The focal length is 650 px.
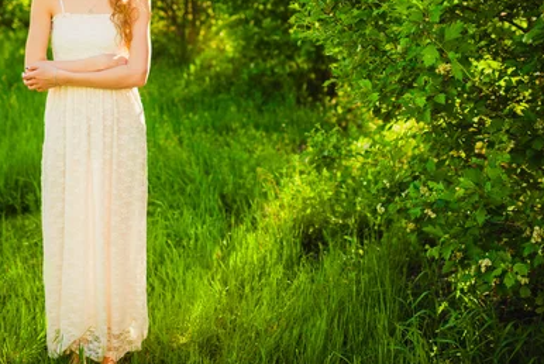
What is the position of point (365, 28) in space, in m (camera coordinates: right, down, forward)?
(0.38, -0.62, 2.64)

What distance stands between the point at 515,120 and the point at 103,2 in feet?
5.84

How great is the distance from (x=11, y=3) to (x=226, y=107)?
4656mm

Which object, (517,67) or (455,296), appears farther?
(455,296)

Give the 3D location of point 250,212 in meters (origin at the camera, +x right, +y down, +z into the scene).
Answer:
(-0.15, 0.21, 4.53)

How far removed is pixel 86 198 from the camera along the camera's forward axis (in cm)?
290

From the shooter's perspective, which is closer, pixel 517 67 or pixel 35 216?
pixel 517 67

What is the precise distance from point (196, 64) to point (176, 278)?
16.2ft

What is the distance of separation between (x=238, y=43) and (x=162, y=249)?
3.80 metres

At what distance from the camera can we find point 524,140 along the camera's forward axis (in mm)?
2219

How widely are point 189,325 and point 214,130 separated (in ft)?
10.2

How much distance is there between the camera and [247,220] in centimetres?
427

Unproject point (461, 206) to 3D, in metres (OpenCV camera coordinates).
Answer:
(0.68, 0.09, 2.39)

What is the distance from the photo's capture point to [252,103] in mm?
6914

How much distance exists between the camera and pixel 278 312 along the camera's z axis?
334cm

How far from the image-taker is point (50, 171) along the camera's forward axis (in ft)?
9.48

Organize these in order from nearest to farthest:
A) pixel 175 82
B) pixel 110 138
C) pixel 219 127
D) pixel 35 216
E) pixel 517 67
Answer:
1. pixel 517 67
2. pixel 110 138
3. pixel 35 216
4. pixel 219 127
5. pixel 175 82

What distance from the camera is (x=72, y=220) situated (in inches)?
114

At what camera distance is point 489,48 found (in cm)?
260

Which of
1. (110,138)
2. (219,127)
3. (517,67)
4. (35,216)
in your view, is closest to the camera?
(517,67)

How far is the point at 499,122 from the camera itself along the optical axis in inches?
88.2

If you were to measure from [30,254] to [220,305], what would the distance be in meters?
1.44

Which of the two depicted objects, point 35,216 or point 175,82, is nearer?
point 35,216
